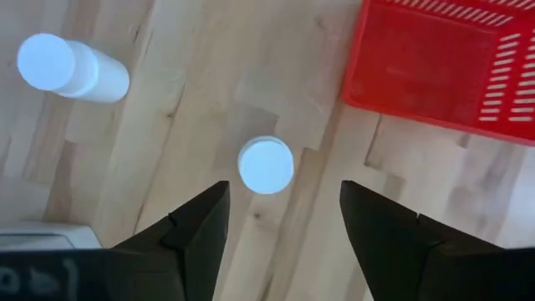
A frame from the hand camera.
tool tip to the red slotted plastic basket seen at <440, 70> along axis: 15 cm.
the red slotted plastic basket seen at <440, 70> left/right of gripper: Right.
the red slotted plastic basket seen at <440, 70> up/down from approach axis (gripper frame): Up: 4 cm.
